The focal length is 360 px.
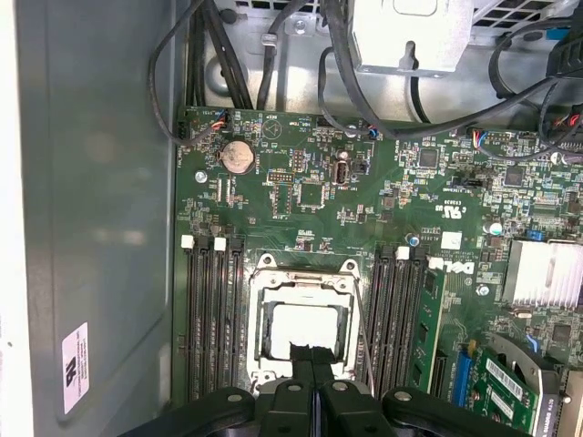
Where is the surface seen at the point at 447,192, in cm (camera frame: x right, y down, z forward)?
(10.5, -2.1, 23.9)

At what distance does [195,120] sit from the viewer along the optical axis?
0.758 feet

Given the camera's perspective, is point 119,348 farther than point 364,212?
No

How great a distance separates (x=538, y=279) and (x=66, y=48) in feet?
0.93

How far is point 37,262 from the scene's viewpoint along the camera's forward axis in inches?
3.96

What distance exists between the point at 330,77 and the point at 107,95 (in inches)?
5.75

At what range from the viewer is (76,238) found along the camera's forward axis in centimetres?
13.1

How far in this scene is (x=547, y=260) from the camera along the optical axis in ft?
0.78

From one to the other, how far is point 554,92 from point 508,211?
0.274 ft

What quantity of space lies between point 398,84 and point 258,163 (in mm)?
108

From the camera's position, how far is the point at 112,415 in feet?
0.57

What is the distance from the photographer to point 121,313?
6.88 inches

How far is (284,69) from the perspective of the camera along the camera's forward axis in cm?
24.1

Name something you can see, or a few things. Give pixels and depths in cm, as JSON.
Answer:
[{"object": "cpu", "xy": [305, 329], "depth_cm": 24.4}, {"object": "finned heatsink", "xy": [547, 274], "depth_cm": 23.7}, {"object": "coin battery", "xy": [239, 155], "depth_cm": 22.9}]

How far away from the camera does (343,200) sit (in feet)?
0.79

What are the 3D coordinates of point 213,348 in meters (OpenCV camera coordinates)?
(-0.054, 0.088, 0.253)

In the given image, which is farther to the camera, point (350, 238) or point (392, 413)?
point (350, 238)
